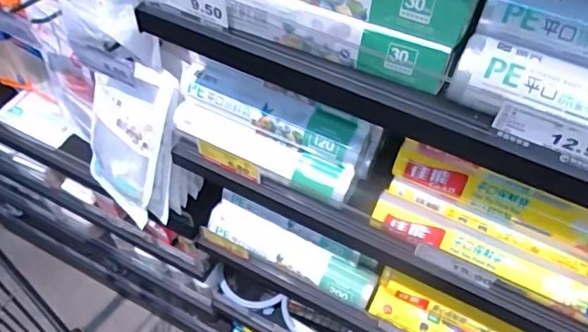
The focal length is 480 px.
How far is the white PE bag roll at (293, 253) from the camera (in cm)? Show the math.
Edge pixels: (211, 213), (371, 293)
Physical span ≈ 29.7 cm
Apparent span = √((371 − 211)² + (293 − 213)²) = 179 px
Distance = focal length × physical span ÷ apparent span = 480 × 29.7 ÷ 179 = 79.6 cm
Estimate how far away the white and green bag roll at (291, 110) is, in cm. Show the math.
Edge pixels: (182, 75), (374, 152)
Physical span ≈ 26.0 cm
Apparent span = √((374 − 182)² + (152 − 75)²) = 207 px
Distance = focal length × physical span ÷ apparent span = 480 × 26.0 ÷ 207 = 60.3 cm
